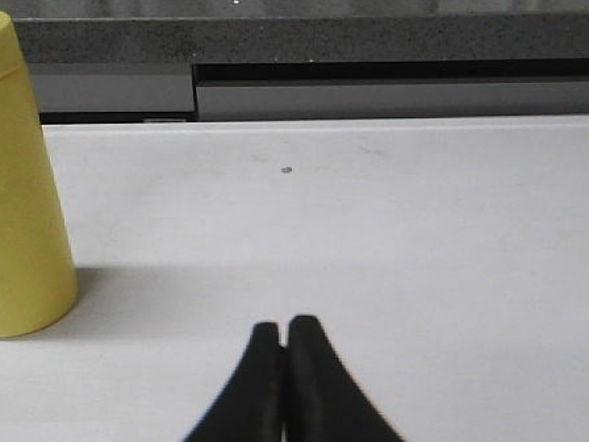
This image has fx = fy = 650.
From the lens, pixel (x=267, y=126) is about 0.571m away.
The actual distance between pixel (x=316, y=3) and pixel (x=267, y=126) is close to 0.115m.
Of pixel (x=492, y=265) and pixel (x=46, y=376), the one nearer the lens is pixel (x=46, y=376).
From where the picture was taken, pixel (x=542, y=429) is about 0.302m away.
